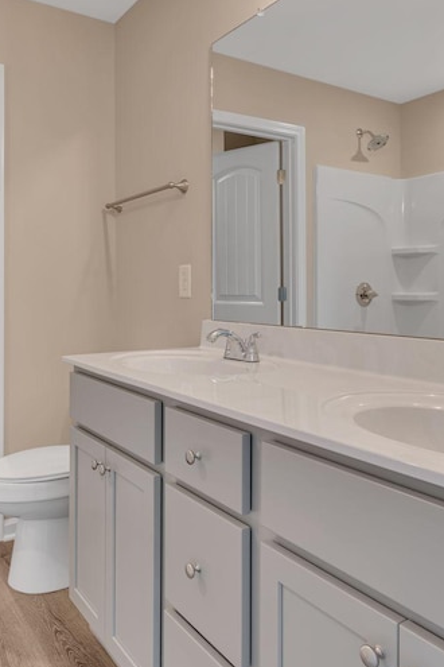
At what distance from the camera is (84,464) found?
1.77 metres

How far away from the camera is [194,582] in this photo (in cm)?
124

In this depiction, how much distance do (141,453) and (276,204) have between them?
0.91m

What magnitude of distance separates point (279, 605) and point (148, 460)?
1.63 feet

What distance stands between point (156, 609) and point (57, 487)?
31.1 inches

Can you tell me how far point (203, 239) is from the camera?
217 cm

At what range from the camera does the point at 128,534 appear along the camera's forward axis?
1501 mm

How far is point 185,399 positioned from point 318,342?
0.61 m

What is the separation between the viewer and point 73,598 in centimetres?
192

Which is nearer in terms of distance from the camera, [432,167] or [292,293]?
[432,167]

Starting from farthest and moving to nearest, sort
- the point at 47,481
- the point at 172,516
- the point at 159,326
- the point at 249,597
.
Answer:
the point at 159,326
the point at 47,481
the point at 172,516
the point at 249,597

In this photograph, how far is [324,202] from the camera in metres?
1.68

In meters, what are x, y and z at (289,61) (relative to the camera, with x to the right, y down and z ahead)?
(0.21, -0.85, 1.75)

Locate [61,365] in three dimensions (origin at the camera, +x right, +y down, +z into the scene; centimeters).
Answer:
(-78, 15, 269)

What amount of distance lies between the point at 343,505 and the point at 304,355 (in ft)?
2.85

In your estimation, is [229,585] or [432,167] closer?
[229,585]

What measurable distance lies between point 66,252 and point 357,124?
158cm

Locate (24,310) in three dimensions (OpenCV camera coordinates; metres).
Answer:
(-0.91, -0.11, 2.55)

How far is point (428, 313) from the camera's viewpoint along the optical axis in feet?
4.65

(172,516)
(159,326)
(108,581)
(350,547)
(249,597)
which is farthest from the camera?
(159,326)

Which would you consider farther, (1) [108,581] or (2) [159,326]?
(2) [159,326]

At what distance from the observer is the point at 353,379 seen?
1464 millimetres

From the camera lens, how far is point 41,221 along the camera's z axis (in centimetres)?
257
